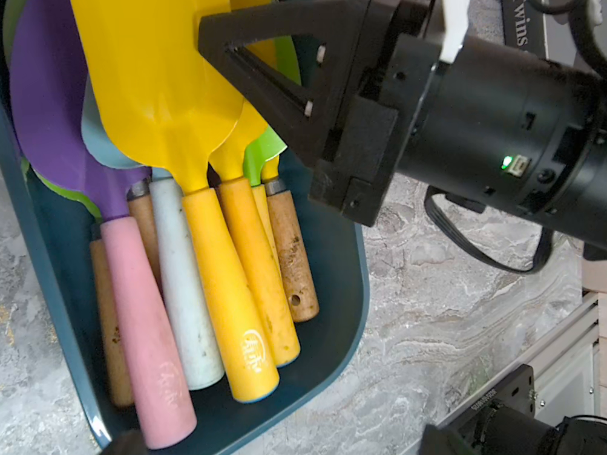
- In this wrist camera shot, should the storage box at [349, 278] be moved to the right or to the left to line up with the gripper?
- left
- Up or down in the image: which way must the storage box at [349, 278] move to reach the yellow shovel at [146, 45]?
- up
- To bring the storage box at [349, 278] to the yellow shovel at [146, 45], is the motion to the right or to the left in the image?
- left
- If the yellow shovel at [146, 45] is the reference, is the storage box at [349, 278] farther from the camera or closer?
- farther
